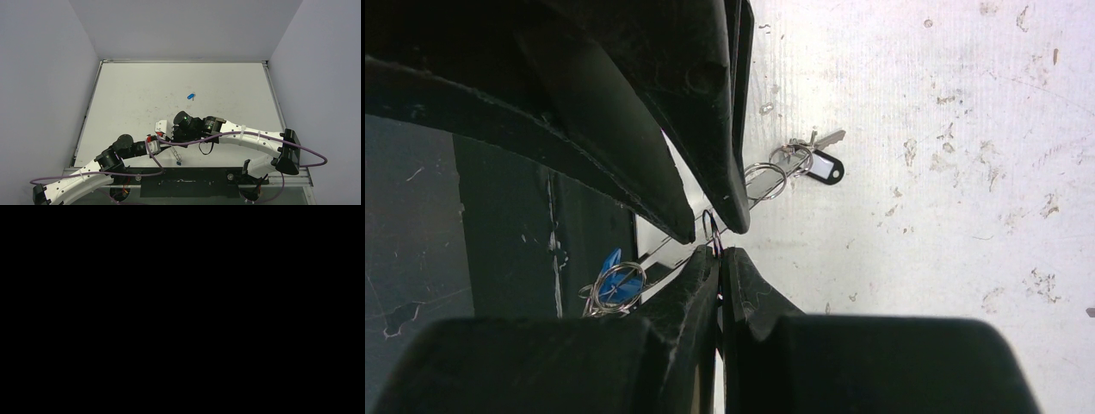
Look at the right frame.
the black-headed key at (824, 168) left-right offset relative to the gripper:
right by 8.3 cm
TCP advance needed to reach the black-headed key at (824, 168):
13.6 cm
